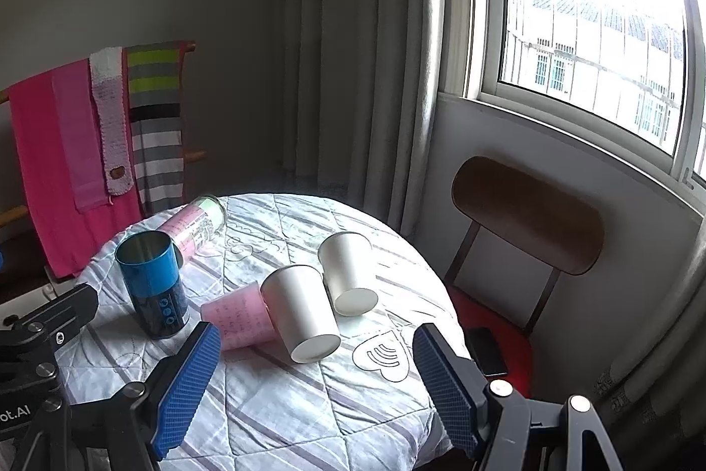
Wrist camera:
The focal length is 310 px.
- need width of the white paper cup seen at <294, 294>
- approximately 5.8 cm
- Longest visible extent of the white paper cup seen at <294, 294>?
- approximately 10.1 cm
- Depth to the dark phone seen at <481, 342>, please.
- approximately 64.3 cm
